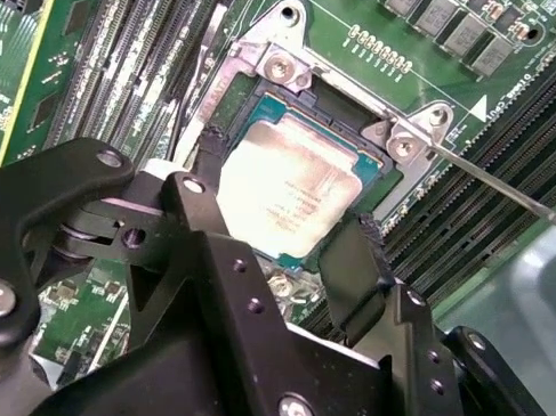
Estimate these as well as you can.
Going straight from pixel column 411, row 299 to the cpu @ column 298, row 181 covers 55 mm.
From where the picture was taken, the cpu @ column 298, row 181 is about 150 mm away.
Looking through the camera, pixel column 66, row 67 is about 129 mm away.
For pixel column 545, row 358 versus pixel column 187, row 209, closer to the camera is pixel column 187, row 209.
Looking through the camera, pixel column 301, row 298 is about 185 mm away.
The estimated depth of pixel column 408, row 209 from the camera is 165 mm.
